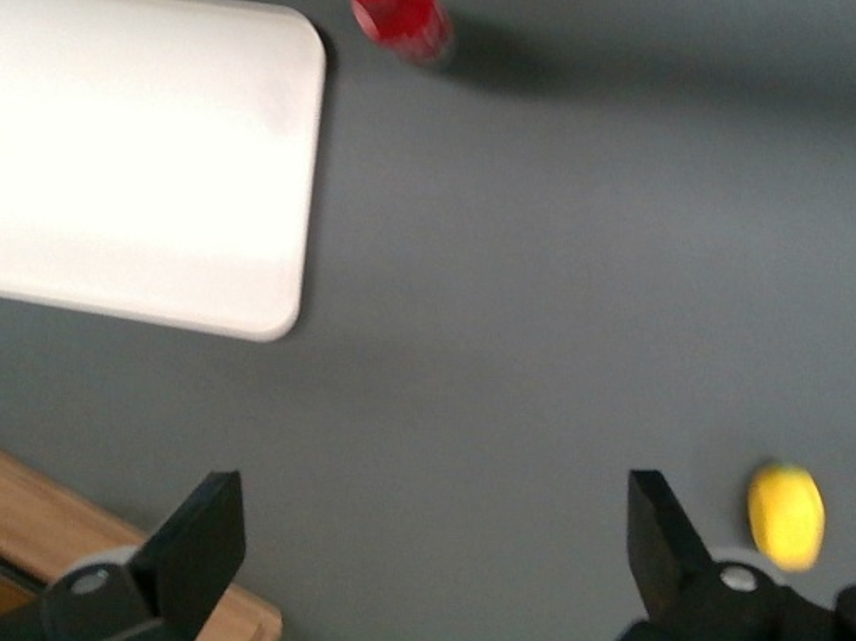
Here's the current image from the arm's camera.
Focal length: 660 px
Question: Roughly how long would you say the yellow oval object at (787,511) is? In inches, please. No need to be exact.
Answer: ~3 inches.

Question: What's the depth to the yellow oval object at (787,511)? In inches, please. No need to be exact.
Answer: ~21 inches.

